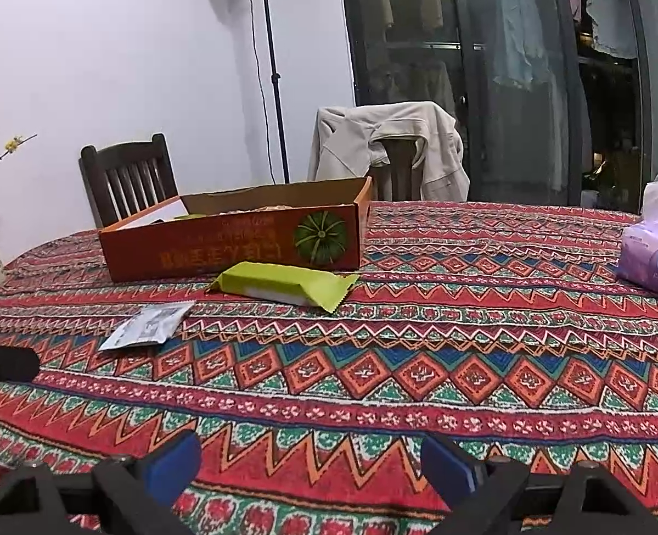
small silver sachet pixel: <150, 325>
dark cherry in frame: 0.
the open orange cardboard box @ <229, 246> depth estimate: 0.443 m.
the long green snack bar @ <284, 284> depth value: 0.362 m.
